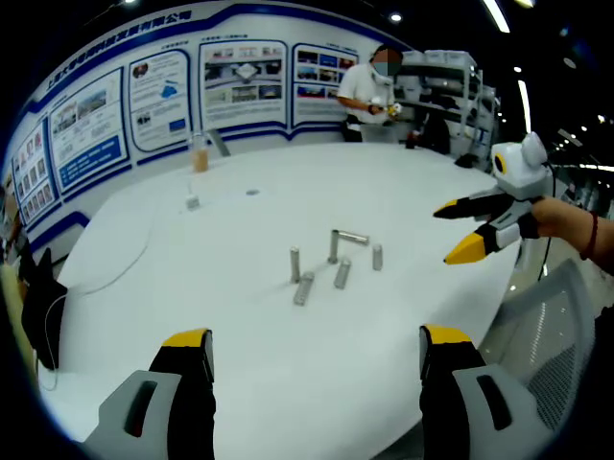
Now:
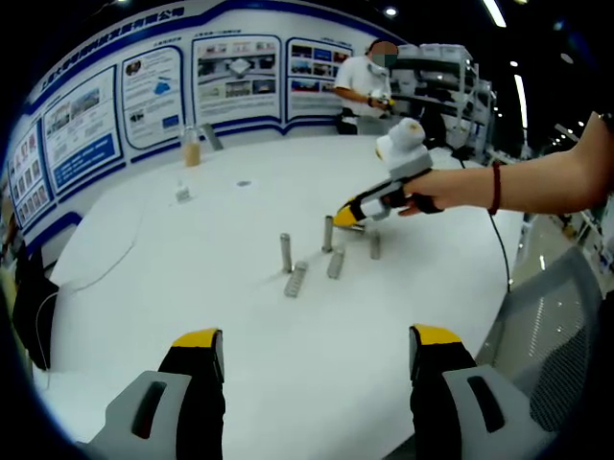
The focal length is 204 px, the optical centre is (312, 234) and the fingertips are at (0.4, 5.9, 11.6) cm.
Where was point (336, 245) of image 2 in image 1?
[341, 256]
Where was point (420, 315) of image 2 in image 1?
[421, 322]
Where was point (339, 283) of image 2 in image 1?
[344, 292]
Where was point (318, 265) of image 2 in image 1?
[325, 276]
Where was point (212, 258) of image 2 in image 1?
[223, 267]
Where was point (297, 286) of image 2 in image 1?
[304, 295]
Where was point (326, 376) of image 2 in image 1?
[333, 377]
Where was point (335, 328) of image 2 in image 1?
[340, 333]
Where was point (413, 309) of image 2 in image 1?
[414, 314]
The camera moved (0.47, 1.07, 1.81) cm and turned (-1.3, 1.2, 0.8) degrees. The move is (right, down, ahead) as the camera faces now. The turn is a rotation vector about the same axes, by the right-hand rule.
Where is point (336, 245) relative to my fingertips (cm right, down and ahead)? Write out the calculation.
In image 1: (341, 256)
Lens distortion: small
With the camera's turn undone = (341, 256) rotated by (1.3, -1.2, -0.8) degrees = (337, 251)
Shift in y = 251 - 245 = 6 px, too small to triangulate
Depth ≈ 31.8 cm
Right of the camera = (x - centre x) · depth / focal length = (336 - 312) · 31.8 / 204 = 3.7 cm
Down from the camera = (y - centre y) · depth / focal length = (245 - 234) · 31.8 / 204 = 1.7 cm
Offset = (right, down, depth) - fingertips = (3.7, 1.7, 31.8) - (0.4, 5.9, 11.6) = (3.3, -4.2, 20.2) cm
If I closed now, would that point be between the fingertips? no
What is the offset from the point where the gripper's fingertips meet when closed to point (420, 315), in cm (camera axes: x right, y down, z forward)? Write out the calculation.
In image 1: (421, 322)
Lens distortion: too large to triangulate
Depth ≈ 20.9 cm
Right of the camera ≈ 13.2 cm
Down from the camera ≈ 9.9 cm
Offset = (right, down, depth) - fingertips = (13.2, 9.9, 20.9) - (0.4, 5.9, 11.6) = (12.8, 4.0, 9.3) cm
If I closed now, would that point be between the fingertips? no
